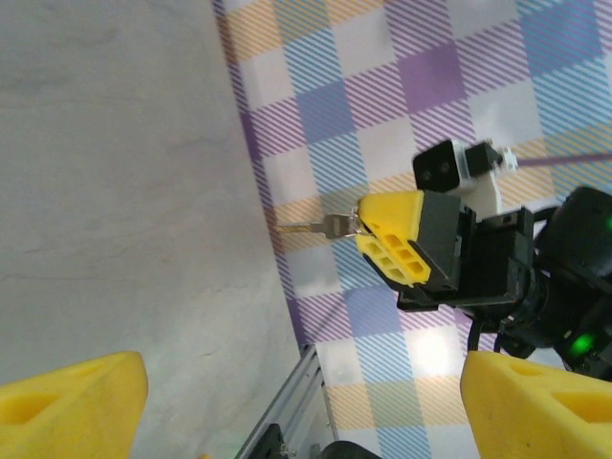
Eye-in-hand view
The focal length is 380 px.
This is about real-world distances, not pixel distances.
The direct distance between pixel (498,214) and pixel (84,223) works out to 30cm.
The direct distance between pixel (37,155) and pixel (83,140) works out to 5cm.
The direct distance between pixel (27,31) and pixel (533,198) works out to 63cm.
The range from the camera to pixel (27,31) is 28cm.
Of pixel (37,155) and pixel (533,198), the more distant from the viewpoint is pixel (533,198).
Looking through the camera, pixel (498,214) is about 25cm away.
